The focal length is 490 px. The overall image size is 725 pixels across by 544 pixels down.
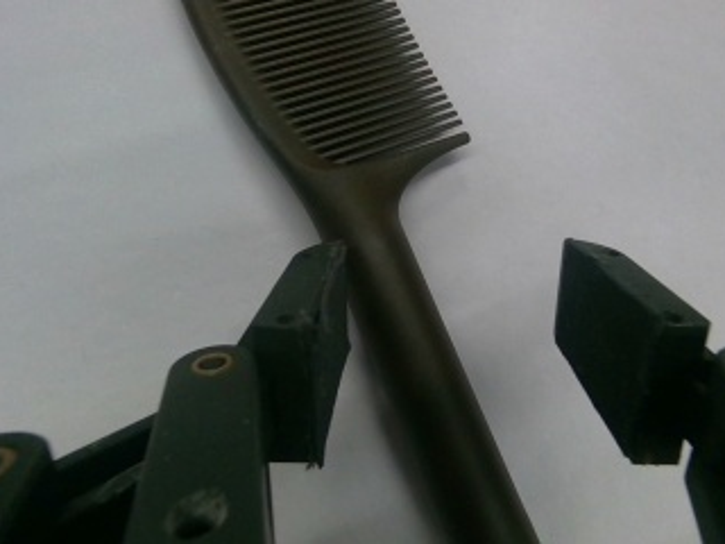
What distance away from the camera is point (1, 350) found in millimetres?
121

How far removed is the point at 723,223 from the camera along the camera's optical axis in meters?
0.134

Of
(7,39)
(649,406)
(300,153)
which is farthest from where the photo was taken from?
(7,39)

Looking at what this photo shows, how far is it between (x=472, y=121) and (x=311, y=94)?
4.8 centimetres

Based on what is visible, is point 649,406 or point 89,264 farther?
point 89,264

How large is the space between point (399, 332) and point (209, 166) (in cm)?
6.7

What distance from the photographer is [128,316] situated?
12.3 centimetres

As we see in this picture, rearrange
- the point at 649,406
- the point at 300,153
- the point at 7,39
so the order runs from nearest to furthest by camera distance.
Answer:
the point at 649,406
the point at 300,153
the point at 7,39

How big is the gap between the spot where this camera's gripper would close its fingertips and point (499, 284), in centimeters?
2.5

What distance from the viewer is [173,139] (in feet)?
0.420

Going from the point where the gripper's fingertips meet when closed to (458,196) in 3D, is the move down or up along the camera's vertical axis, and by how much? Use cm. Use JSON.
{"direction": "up", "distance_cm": 2.2}

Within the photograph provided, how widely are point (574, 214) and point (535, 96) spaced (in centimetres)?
3.5

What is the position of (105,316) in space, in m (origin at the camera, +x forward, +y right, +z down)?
(0.123, -0.061, 0.011)

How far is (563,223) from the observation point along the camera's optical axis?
13.1 cm

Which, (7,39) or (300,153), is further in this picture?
(7,39)

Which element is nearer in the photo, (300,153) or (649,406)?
(649,406)

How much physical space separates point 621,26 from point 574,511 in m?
0.137

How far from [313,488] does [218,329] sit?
0.045 metres

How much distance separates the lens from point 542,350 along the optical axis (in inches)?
4.99

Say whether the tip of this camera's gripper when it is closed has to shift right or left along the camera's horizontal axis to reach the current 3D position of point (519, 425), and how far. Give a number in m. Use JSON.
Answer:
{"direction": "right", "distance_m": 0.022}

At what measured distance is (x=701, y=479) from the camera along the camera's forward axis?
0.066 m

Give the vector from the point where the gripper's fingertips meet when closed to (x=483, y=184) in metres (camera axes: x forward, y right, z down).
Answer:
(0.020, 0.014, -0.026)

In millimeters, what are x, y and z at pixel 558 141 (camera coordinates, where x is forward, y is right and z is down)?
(133, 55, -37)

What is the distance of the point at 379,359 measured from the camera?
0.101 meters

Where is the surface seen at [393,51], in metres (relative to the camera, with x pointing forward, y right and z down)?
(0.119, 0.008, -0.053)

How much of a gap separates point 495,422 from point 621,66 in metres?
0.108

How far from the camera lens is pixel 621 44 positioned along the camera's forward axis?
138 mm
